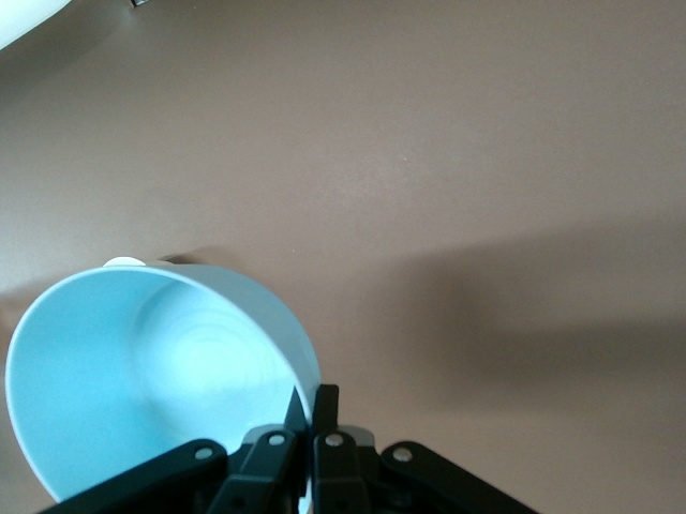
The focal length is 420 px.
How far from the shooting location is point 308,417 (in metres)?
0.134

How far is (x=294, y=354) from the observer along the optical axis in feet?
0.443

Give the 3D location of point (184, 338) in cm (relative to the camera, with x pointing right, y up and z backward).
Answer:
(-7.0, -3.5, -17.9)

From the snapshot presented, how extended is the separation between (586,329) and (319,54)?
273 millimetres

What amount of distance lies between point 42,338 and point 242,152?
24.4 cm

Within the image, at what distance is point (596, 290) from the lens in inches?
10.30

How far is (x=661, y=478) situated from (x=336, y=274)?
255 mm

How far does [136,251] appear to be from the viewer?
0.429 meters

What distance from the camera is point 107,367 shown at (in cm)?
17.2

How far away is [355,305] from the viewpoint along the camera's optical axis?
1.095 ft

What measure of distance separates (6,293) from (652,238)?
0.696m

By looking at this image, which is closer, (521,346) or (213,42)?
(521,346)

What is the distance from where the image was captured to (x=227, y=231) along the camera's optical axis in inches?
14.82

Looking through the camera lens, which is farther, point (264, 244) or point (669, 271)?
point (264, 244)

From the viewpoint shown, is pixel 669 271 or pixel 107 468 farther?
pixel 669 271

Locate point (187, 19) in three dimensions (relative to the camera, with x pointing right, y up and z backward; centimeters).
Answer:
(-14.0, 21.1, -36.3)

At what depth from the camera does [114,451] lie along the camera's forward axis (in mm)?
169

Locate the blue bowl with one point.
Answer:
(149, 376)
